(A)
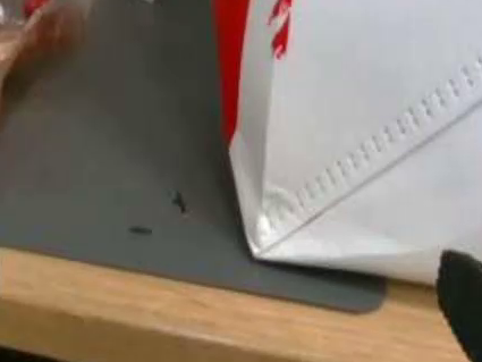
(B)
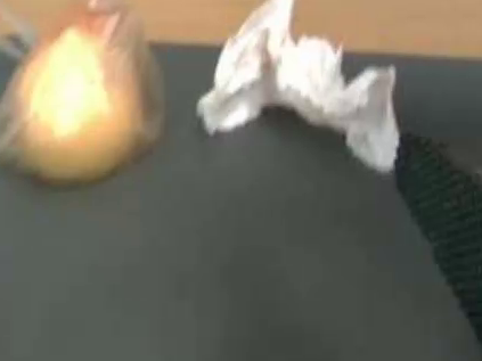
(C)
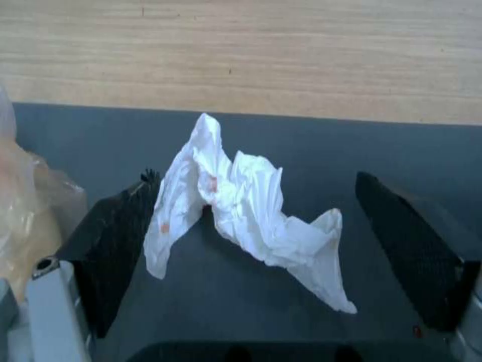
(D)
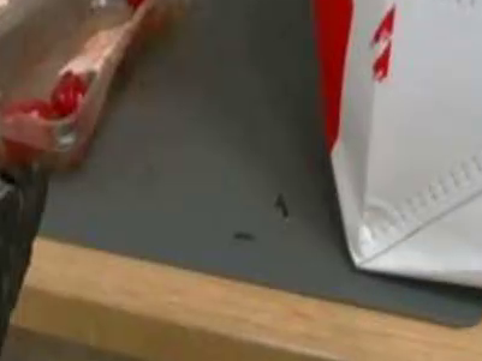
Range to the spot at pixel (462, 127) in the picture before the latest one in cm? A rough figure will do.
21 cm
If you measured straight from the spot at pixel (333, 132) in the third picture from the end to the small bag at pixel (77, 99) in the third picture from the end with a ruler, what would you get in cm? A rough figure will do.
15 cm
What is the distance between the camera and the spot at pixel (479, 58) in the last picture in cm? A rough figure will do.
21 cm
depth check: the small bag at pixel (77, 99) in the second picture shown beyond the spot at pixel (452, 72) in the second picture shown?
no
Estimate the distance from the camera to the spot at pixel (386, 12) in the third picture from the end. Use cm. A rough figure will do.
45 cm
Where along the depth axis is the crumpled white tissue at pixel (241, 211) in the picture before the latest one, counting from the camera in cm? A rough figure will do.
12 cm
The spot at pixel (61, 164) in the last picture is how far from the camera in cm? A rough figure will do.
32 cm
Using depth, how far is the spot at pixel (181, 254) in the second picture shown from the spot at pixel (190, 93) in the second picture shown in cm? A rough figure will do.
11 cm
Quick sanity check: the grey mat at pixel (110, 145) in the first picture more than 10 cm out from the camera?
yes
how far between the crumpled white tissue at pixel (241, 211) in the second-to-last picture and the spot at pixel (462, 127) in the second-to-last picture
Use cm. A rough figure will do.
21 cm
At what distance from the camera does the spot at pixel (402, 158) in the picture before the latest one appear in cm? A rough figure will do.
18 cm
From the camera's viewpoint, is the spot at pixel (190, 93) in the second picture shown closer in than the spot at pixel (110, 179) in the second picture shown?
no
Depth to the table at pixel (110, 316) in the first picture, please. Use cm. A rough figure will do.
22 cm
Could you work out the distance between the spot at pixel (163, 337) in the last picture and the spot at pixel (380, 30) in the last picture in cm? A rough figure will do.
13 cm
